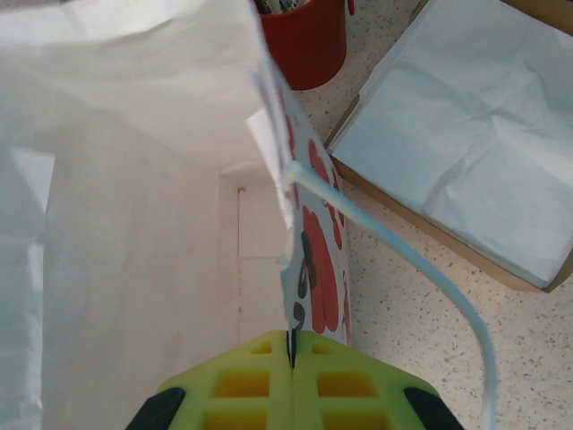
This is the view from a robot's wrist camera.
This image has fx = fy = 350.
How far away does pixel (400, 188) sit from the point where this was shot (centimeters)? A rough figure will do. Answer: Approximately 29 centimeters.
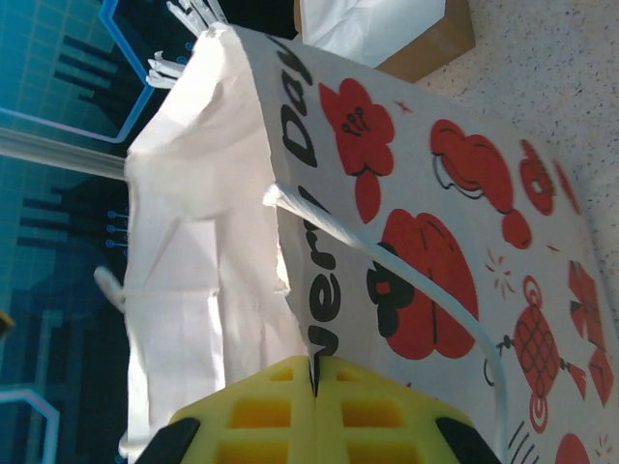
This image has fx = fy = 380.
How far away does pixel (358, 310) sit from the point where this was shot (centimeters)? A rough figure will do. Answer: Approximately 11 centimeters.
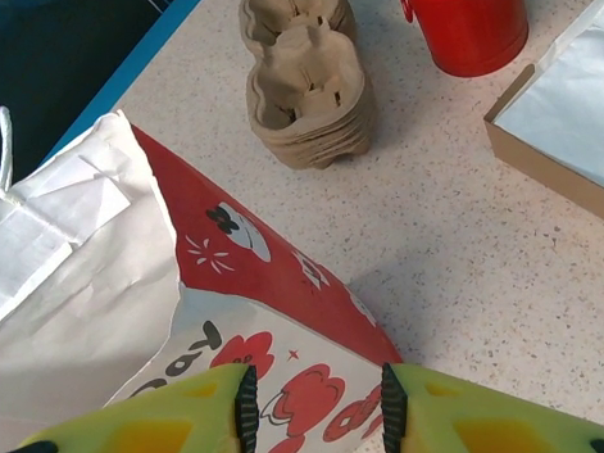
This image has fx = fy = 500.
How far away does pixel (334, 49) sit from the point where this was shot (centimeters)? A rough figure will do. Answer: Approximately 44 centimeters.
